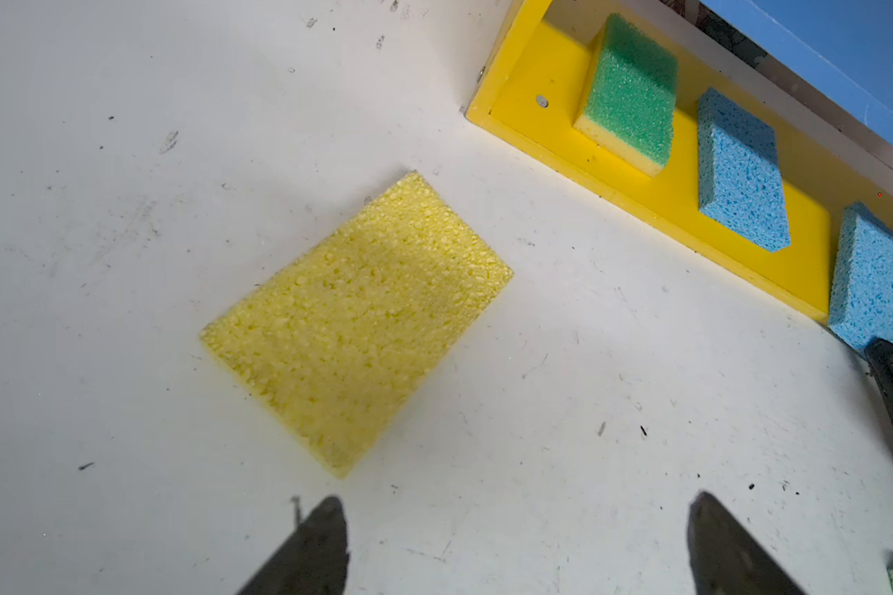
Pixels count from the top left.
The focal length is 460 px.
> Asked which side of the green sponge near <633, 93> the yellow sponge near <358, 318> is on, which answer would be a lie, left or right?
right
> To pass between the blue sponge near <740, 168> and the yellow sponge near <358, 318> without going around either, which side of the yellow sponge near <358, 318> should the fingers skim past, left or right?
right
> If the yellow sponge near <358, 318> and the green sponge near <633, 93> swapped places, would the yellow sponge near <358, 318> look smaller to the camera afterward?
yes
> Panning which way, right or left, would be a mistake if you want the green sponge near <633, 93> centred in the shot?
left
